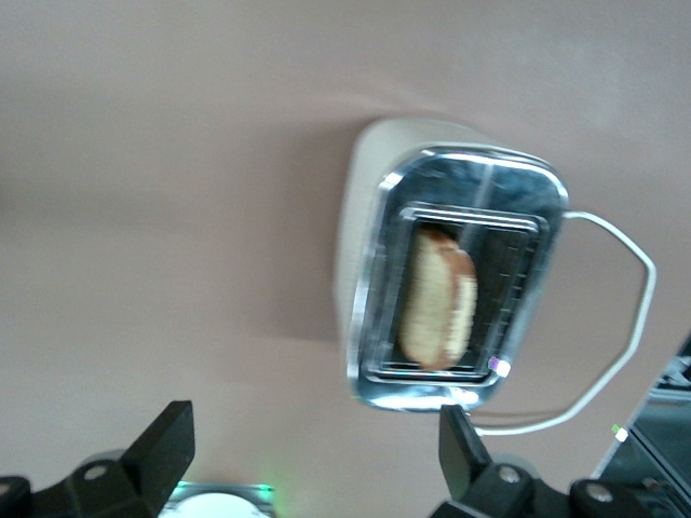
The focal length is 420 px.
Prompt: The gripper tips — how far from the toaster?
Options: 37.2 centimetres | 21.8 centimetres
Response: 21.8 centimetres

Prompt: The gripper tips — how far from the bread?
Options: 26.8 centimetres | 7.0 centimetres | 11.0 centimetres | 17.2 centimetres
Response: 17.2 centimetres

